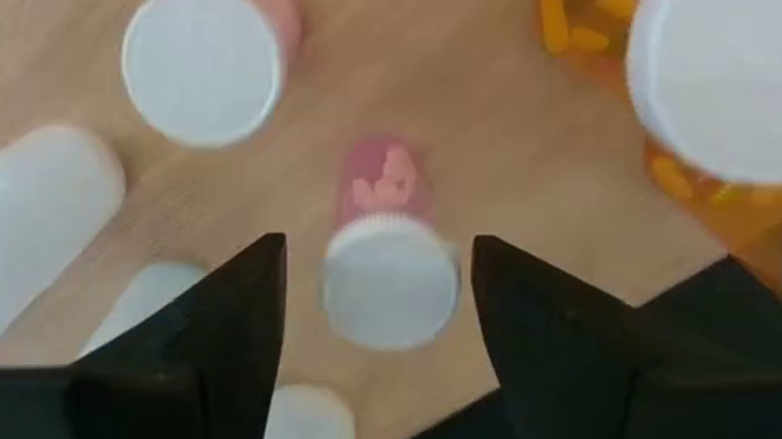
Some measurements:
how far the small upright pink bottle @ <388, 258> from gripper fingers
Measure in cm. 0.9 cm
